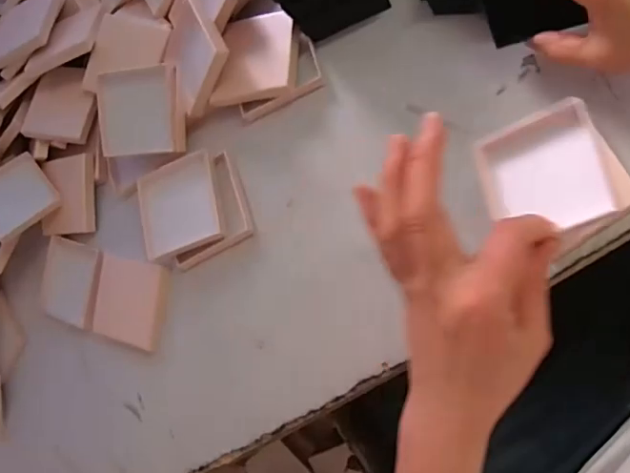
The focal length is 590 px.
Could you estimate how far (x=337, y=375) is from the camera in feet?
1.47

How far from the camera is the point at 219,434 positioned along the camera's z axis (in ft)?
1.56

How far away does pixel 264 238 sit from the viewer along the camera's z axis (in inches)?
18.88

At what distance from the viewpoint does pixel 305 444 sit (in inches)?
33.68

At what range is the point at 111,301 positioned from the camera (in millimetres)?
523

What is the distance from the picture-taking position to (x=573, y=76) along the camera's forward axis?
401 millimetres

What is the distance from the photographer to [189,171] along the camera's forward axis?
1.594 feet

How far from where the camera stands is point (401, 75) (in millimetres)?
455

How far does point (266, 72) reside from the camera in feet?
1.55
